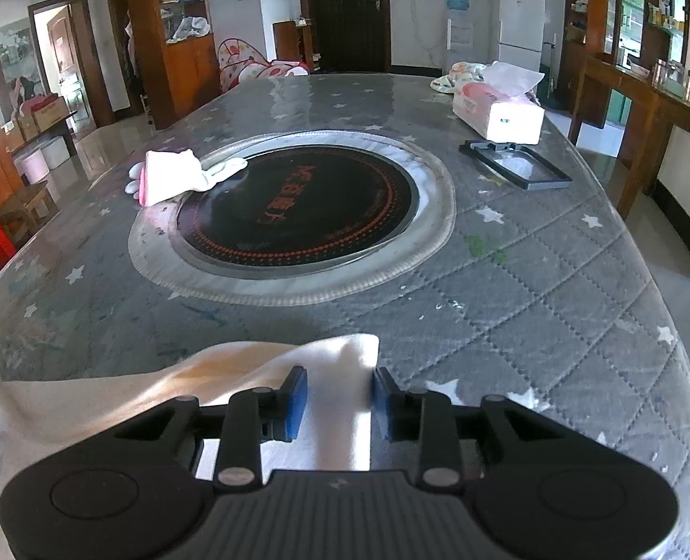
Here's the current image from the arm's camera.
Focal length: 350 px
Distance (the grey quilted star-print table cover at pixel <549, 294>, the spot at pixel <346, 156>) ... 26.3 centimetres
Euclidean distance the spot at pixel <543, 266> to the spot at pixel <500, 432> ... 20.3 centimetres
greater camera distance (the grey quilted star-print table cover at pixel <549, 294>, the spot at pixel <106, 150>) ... the spot at pixel <106, 150>
